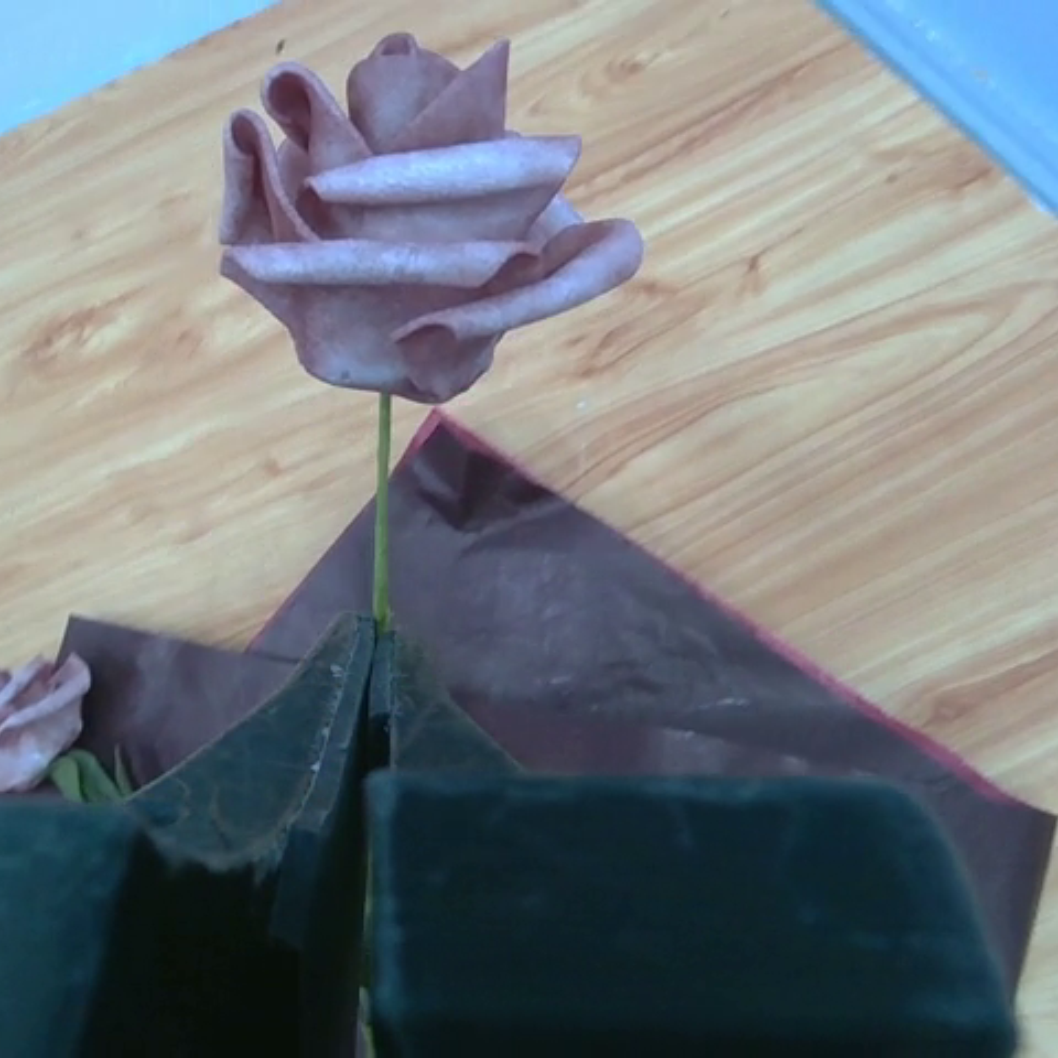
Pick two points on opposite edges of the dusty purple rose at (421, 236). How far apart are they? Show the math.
Actual span ≈ 3.7 cm
Endpoints: (306, 68), (495, 344)
Apparent span = √((495 - 306)² + (344 - 68)²) = 335 px
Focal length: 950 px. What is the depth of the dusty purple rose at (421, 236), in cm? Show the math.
Depth = focal length · actual span / apparent span = 950 · 3.7 / 335 = 10.5 cm
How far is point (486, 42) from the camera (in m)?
0.444
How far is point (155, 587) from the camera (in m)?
0.348
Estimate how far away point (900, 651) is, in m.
0.289
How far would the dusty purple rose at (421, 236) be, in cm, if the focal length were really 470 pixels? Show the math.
Depth = focal length · actual span / apparent span = 470 · 3.7 / 335 = 5.2 cm
